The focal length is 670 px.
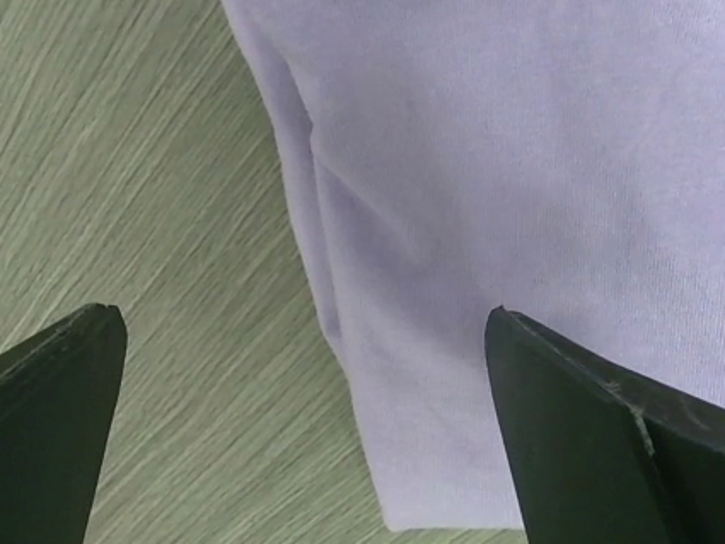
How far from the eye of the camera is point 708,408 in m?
0.093

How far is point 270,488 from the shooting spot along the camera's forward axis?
246mm

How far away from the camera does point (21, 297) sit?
25.4 centimetres

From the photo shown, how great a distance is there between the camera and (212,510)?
0.258m

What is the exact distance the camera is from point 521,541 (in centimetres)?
22.4

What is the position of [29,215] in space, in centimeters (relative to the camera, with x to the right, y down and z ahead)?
(-12.4, -2.1, 24.1)

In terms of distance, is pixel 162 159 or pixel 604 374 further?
pixel 162 159

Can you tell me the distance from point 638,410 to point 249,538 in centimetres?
20.3

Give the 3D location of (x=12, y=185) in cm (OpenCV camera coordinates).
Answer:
(-13.0, -3.2, 23.9)

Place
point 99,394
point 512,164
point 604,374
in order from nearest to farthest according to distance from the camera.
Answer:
point 604,374 → point 99,394 → point 512,164

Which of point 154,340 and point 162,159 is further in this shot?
point 154,340

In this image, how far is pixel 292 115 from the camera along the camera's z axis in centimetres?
18.1

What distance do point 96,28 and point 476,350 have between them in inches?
6.20

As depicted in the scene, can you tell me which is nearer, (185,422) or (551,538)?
(551,538)

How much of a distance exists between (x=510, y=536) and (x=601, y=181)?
12.6 centimetres

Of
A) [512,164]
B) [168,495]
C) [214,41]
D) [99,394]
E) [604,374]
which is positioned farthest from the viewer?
[168,495]

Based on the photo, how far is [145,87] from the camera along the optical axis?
21.2 cm

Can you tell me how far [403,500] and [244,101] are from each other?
0.434ft

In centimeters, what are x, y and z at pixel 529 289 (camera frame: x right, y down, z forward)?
(4.1, 0.4, 17.0)

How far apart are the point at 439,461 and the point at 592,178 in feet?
0.302

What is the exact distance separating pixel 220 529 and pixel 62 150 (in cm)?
15.4

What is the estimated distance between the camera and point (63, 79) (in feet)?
0.720

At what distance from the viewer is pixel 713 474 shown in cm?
6.9
